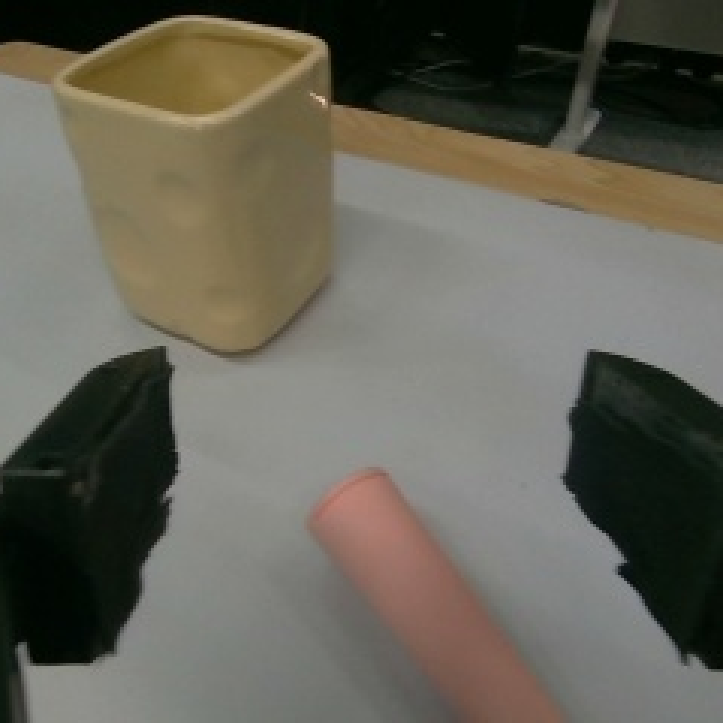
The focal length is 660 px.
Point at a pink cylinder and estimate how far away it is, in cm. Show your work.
Location: (366, 528)
Opposite edges: (402, 637), (469, 587)
Size in pixels = sqrt((469 - 402)^2 + (637 - 587)^2) = 84 px
Physical size: about 2.3 cm
Depth = focal length * physical size / size in pixels = 660 * 2.3 / 84 = 18.1 cm
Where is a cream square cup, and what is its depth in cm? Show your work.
Location: (221, 248)
Opposite edges: (85, 186), (329, 181)
Size in pixels = sqrt((329 - 85)^2 + (186 - 181)^2) = 244 px
Physical size: about 9.5 cm
Depth = focal length * physical size / size in pixels = 660 * 9.5 / 244 = 25.7 cm
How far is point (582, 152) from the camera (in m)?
1.57
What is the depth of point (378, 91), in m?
1.87
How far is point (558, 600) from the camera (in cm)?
20.5
